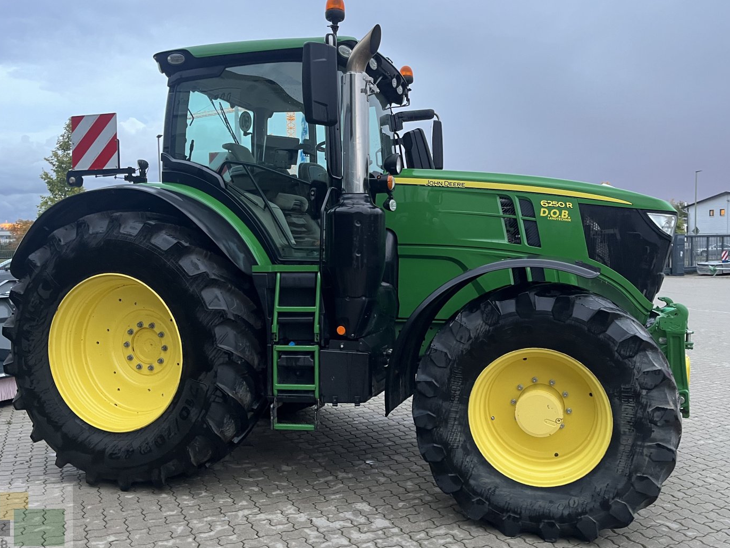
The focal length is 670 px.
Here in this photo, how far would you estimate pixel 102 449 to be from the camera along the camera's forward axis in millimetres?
4025

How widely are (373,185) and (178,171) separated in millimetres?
1405

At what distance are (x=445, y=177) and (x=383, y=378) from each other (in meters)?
1.27

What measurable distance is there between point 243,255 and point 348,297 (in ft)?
2.29

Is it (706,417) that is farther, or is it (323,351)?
(706,417)

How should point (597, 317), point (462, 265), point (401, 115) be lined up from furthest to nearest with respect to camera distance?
point (401, 115)
point (462, 265)
point (597, 317)

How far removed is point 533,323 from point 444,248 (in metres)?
0.84

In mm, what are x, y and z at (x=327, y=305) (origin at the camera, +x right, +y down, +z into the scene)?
(-219, 183, 3927)

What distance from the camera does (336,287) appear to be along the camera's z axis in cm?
383

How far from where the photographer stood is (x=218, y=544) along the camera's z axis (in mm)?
3284

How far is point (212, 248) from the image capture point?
4.06m

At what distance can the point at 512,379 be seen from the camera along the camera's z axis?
358 cm

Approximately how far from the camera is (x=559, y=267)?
3505 mm

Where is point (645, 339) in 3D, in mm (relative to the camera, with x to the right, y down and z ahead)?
(1375, 322, 3260)

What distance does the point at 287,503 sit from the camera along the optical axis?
382 centimetres

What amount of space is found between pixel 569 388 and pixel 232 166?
2441 mm

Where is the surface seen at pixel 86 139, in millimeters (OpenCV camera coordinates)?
(-3046, -1468, 7301)

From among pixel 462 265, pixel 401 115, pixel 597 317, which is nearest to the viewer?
pixel 597 317

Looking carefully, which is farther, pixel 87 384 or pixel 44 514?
pixel 87 384

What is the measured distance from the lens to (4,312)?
24.0ft

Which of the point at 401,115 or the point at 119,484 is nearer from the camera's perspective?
the point at 119,484

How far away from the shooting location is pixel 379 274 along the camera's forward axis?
3861mm

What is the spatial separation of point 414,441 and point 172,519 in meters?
1.99
